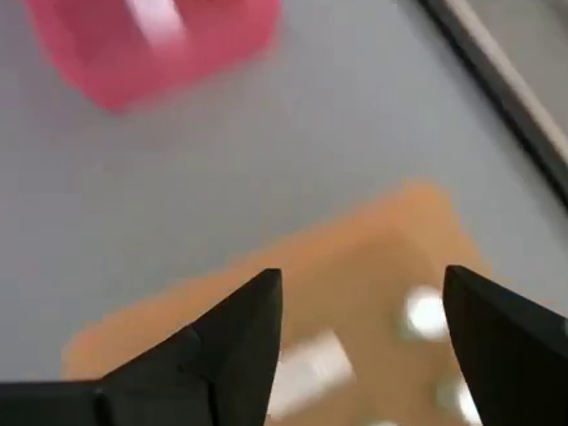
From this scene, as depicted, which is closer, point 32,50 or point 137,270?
point 137,270

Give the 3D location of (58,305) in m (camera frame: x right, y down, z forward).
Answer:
(-0.164, 0.068, 0.332)

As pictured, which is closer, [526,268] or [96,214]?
[526,268]

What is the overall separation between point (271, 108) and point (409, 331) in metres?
0.216

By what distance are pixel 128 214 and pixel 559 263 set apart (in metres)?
0.343

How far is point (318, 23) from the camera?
400 millimetres

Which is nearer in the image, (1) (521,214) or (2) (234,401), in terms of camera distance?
(2) (234,401)

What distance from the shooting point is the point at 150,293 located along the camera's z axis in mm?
330

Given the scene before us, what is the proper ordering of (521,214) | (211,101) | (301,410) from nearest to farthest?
(301,410), (521,214), (211,101)

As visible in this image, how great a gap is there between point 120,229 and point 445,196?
0.259 metres

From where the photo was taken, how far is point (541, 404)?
62 millimetres

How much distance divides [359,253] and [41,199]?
0.255 m

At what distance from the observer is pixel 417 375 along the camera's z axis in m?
0.296

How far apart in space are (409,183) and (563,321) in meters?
0.285

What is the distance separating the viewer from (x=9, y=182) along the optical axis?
1.205ft

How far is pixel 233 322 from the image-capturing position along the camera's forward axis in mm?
77

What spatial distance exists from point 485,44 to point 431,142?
0.109m

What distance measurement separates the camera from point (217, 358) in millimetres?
66

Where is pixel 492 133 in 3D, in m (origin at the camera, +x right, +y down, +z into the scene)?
(0.181, -0.069, 0.353)

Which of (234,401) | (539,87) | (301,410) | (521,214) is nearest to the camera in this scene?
(234,401)

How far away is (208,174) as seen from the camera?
35.8cm

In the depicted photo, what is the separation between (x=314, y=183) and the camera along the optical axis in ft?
1.147

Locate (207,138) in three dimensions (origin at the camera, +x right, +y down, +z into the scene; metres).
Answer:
(-0.063, -0.062, 0.369)
